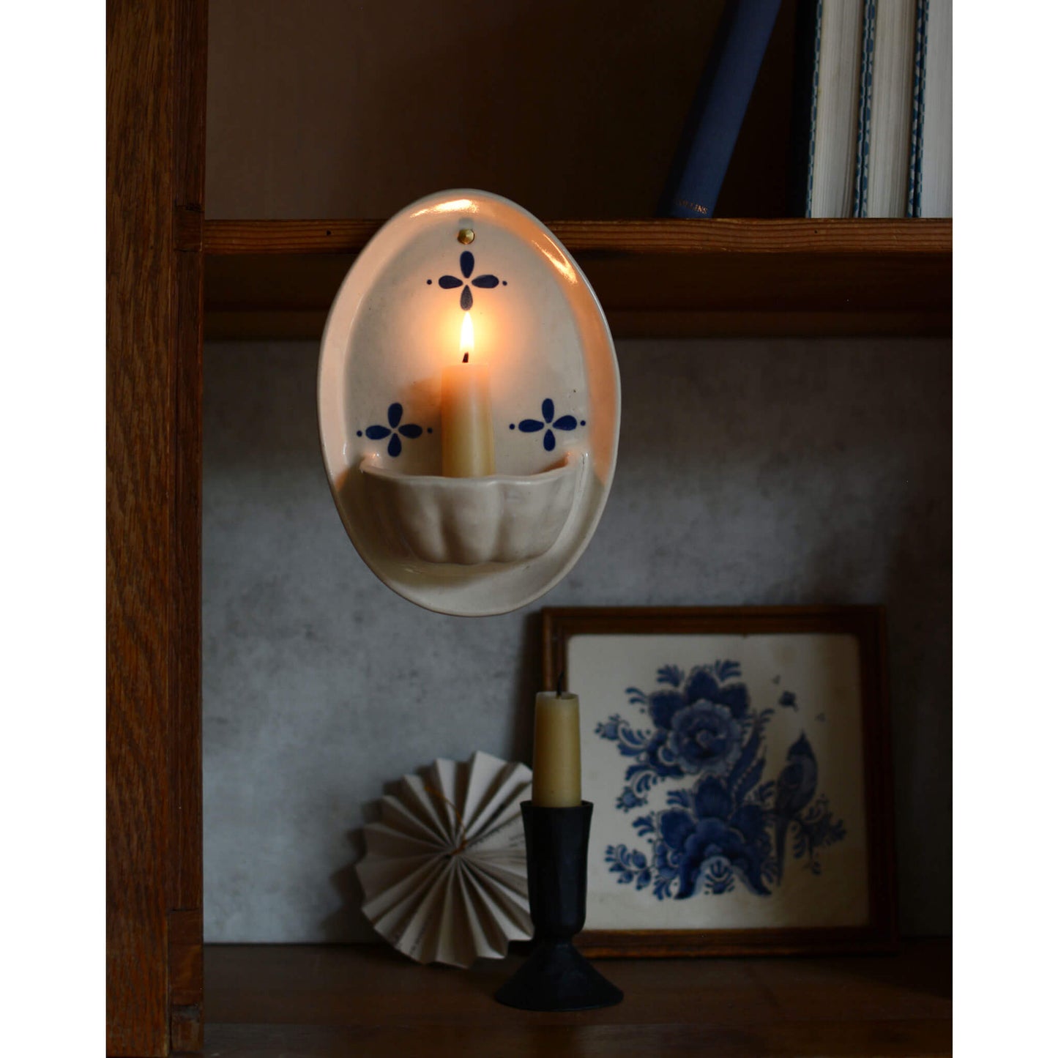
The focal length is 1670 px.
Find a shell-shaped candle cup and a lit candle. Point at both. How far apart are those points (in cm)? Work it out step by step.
Shell-shaped candle cup: at (476, 511), depth: about 73.3 cm
Lit candle: at (466, 414), depth: about 74.9 cm
Difference across the image: about 4.4 cm
Depth difference = 74.9 - 73.3 = 1.6 cm
Total distance = sqrt(difference across the image^2 + depth difference^2) = sqrt(4.4^2 + 1.6^2) = 4.7 cm
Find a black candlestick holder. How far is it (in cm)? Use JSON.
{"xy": [558, 915], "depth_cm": 82.2}
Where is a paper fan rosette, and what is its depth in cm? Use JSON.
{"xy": [449, 862], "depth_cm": 90.1}
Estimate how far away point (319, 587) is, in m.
0.944
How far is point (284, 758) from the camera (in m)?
0.940
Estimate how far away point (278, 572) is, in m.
0.945
